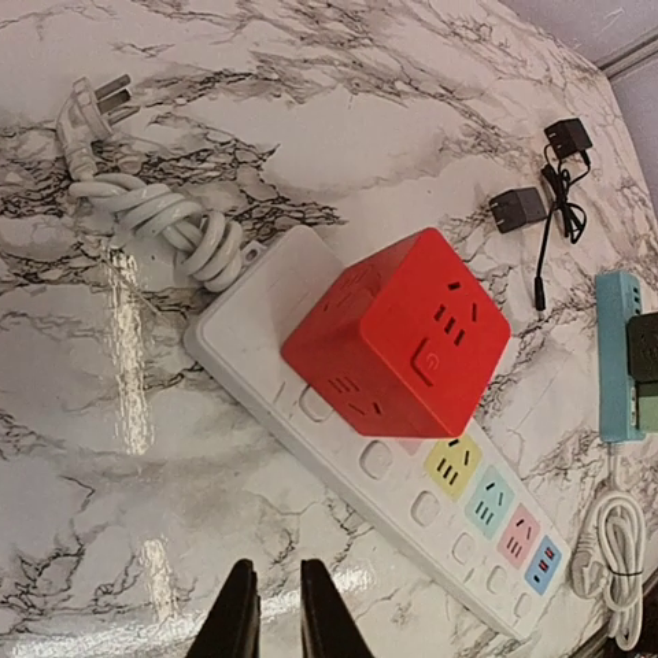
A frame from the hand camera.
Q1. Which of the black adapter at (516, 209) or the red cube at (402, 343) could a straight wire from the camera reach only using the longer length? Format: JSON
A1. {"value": "the black adapter"}

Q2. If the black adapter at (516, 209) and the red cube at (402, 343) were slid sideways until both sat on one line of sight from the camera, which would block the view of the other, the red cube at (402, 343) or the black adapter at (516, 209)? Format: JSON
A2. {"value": "the red cube"}

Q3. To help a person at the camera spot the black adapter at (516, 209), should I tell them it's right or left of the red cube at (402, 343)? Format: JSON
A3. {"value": "right"}

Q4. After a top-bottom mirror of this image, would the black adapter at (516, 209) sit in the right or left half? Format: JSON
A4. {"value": "right"}

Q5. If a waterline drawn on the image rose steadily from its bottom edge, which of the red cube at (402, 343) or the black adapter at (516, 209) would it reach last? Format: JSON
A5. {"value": "the black adapter"}

